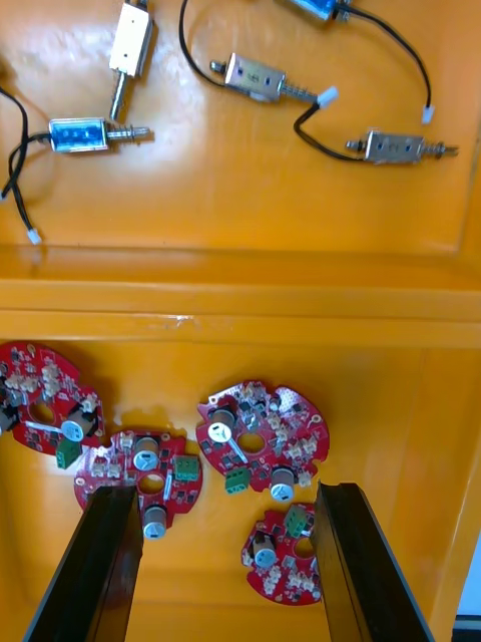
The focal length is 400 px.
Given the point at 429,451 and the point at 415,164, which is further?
the point at 429,451

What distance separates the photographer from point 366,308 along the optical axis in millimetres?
185

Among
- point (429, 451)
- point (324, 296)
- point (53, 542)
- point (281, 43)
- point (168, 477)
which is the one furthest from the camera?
point (53, 542)

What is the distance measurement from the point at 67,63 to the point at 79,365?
0.179 m

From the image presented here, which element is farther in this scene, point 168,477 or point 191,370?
point 168,477

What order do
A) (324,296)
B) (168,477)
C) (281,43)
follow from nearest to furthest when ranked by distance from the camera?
(324,296) → (281,43) → (168,477)

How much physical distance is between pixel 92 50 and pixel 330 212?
0.157 meters

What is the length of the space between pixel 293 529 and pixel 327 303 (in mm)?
193

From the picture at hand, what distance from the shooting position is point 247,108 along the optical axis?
21.7 centimetres

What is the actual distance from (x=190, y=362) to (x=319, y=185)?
0.137 metres

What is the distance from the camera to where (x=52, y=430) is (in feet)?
0.883

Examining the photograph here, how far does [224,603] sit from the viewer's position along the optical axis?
332 millimetres

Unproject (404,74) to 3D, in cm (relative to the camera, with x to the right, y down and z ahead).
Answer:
(9.4, -12.8, 21.0)

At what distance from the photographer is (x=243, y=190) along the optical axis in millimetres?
230

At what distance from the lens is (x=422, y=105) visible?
0.214 meters

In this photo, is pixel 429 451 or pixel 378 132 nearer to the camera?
pixel 378 132

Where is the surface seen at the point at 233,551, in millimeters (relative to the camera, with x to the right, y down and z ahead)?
(2, 193, 314)

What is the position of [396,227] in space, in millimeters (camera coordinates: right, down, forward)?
(99, -50, 235)

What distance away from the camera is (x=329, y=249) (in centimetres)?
24.0

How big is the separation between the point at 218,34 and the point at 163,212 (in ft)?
0.320

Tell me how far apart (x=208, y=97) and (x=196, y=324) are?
0.126m

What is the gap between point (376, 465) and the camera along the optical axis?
0.947 feet

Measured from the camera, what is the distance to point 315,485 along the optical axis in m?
0.294
